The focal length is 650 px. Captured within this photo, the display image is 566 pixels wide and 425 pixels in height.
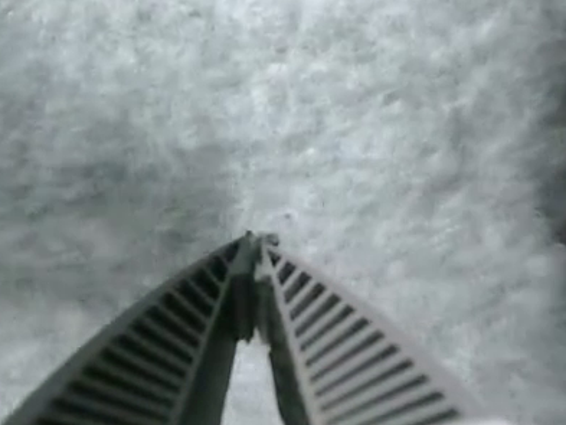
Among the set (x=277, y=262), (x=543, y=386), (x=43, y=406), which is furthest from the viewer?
(x=543, y=386)

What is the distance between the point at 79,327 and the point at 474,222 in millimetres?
92

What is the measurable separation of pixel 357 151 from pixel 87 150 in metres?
0.06

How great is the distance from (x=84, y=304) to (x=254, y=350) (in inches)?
1.58

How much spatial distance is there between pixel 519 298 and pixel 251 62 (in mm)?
79

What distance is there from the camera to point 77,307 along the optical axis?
150mm

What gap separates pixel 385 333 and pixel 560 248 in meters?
0.06

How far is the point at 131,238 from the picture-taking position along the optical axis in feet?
0.49

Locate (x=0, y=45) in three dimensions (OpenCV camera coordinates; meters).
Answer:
(-0.066, -0.039, 0.150)

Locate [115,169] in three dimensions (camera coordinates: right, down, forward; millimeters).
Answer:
(-39, -10, 149)

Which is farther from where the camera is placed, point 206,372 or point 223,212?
point 223,212

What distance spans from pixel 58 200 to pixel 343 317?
0.257ft

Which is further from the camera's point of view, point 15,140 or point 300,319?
point 15,140

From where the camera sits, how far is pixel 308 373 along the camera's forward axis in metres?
0.09

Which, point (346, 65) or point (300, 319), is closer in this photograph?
point (300, 319)

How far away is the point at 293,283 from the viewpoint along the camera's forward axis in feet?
0.38

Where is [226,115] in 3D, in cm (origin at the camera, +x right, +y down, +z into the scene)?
(-1.3, -2.2, 14.8)

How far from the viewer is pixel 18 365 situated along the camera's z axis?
0.496ft

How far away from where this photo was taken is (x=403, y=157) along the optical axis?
14.6 cm

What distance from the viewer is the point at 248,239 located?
0.431 feet

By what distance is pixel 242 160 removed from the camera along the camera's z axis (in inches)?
5.81

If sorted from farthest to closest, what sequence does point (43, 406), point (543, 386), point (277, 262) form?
point (543, 386) → point (277, 262) → point (43, 406)

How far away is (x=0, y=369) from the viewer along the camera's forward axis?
15.1cm
